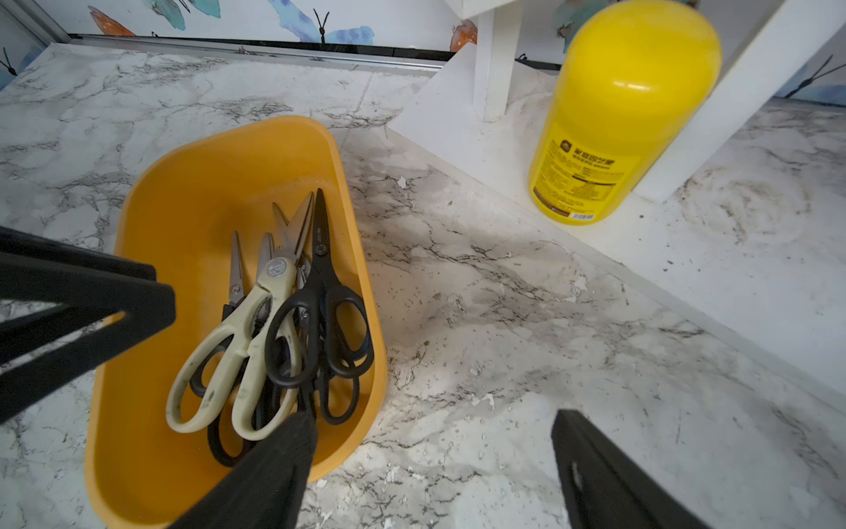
1. On a round trip from its current spot to the black-handled scissors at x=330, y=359 and back, does the gripper's outbound leg head left in the camera view?
Yes
2. To set a cup at the far left of the pair in the image, next to which object should it go, the black-handled scissors or the yellow bottle at x=644, y=57?
The black-handled scissors
3. Which sideways error, right or left from the camera's view, does the gripper have when the yellow bottle at x=644, y=57 is the reference?
Left
